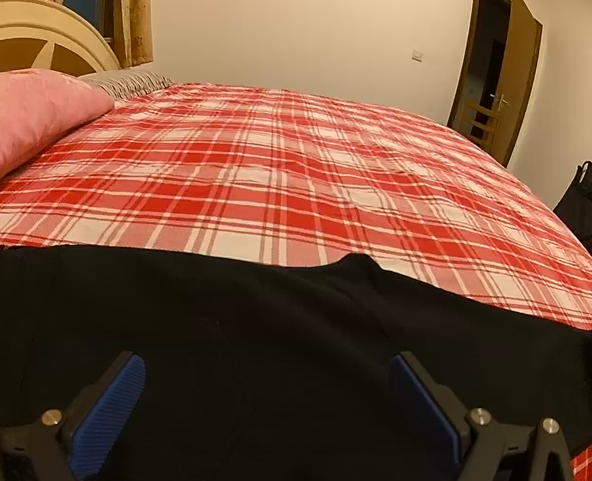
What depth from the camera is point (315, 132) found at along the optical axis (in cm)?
66.3

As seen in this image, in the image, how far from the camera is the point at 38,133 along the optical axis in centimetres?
36.1

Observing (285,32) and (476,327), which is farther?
(285,32)

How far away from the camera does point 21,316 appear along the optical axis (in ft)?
0.437

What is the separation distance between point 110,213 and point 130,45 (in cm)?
160.4

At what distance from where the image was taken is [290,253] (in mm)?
273

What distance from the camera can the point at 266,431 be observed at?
0.134 metres

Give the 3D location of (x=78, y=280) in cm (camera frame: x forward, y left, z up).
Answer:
(17.4, 16.0, -2.6)

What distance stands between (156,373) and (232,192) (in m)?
0.252

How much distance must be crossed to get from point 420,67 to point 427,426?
101.44 inches

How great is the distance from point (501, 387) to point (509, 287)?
168 mm

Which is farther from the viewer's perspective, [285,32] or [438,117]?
[438,117]

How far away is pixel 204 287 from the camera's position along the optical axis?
211 mm

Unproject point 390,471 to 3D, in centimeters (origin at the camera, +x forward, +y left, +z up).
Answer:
(12.1, -5.8, -12.6)

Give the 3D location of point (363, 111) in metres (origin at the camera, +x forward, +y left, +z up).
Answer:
(1.058, -0.271, 0.506)

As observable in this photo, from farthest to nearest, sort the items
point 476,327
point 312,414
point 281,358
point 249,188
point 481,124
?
point 481,124 > point 249,188 > point 476,327 > point 281,358 > point 312,414

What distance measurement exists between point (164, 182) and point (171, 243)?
14.2 cm

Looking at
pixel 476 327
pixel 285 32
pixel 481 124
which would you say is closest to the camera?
pixel 476 327

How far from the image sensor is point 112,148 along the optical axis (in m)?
0.448

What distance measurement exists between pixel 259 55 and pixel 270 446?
2.110 m

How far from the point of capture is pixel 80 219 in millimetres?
267

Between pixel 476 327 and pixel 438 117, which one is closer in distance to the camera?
pixel 476 327

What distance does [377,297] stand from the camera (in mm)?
239
